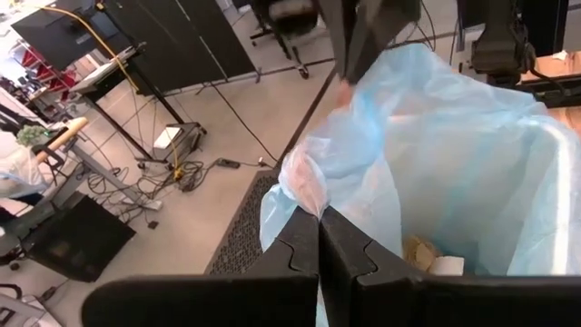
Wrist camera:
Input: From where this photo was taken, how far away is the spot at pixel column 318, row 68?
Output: 3131 mm from the camera.
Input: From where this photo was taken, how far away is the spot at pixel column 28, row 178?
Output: 1649 mm from the camera.
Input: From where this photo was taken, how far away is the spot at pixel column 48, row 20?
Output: 2132 mm from the camera.
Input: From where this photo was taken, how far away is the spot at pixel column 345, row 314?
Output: 67 mm from the camera.
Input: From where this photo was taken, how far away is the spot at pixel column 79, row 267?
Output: 2104 mm from the camera.
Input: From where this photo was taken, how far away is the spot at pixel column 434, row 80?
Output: 218 mm from the camera.
